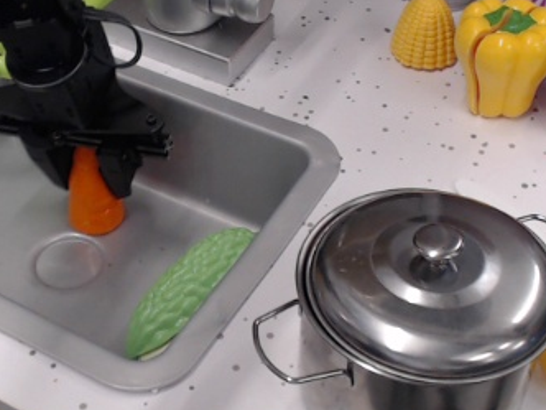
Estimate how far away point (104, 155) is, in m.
0.526
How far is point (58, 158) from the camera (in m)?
0.560
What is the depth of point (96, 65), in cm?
51.6
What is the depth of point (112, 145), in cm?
52.5
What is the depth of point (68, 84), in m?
0.490
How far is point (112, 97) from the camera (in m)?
0.524
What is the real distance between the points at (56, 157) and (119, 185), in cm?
4.0
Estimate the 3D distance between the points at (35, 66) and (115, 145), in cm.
6.5
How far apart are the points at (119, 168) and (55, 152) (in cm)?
4.5
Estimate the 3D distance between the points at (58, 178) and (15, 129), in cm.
3.7
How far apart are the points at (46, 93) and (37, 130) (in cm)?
4.5
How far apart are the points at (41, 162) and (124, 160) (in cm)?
5.1
